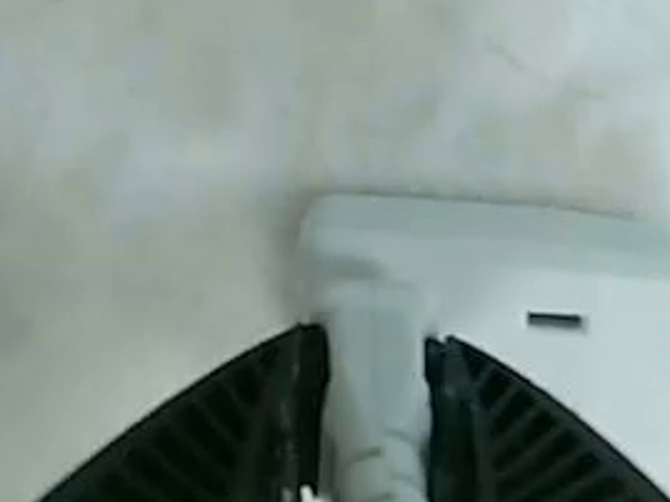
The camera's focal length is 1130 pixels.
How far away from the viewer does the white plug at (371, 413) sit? about 12.1 cm
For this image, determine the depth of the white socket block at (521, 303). about 14.6 cm
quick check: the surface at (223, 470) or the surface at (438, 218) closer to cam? the surface at (223, 470)
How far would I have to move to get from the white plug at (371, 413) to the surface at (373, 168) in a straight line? about 3.8 cm
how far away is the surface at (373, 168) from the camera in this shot about 14.6 cm
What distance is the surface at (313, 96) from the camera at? about 14.3 cm
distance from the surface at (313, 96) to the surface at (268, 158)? about 1.0 cm
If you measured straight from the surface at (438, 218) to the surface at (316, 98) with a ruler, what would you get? about 2.2 cm
